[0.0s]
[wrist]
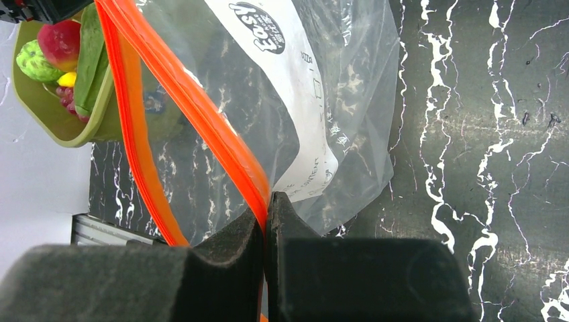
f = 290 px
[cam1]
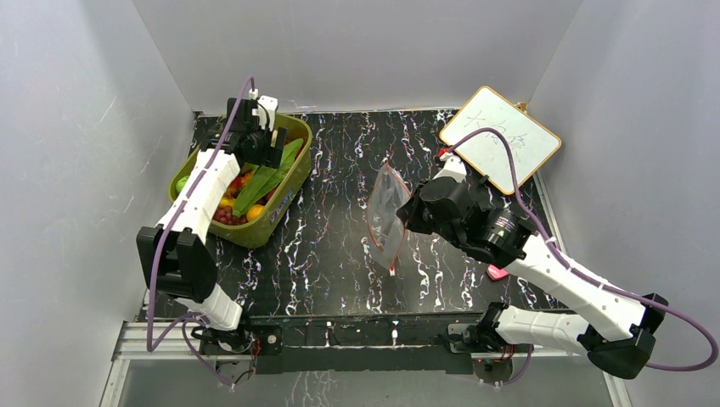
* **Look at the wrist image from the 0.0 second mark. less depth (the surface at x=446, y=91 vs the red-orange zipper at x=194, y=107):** The red-orange zipper at x=194, y=107
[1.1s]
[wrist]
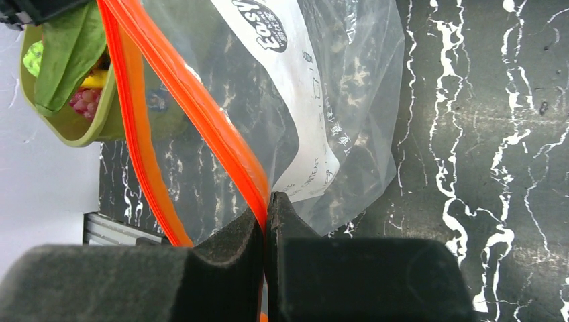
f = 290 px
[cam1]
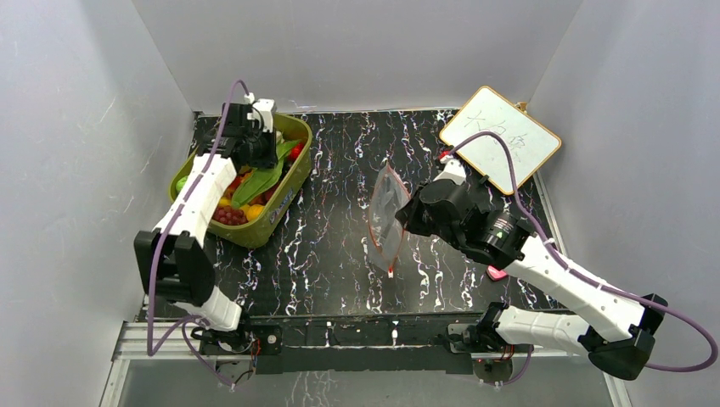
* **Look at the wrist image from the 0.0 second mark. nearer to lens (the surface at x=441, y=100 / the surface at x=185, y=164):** The surface at x=441, y=100
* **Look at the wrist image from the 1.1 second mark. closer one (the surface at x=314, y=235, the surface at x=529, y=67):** The surface at x=314, y=235
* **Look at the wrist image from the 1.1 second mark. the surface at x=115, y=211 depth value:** 646 millimeters
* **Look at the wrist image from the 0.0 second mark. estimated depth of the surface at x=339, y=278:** 31 millimeters
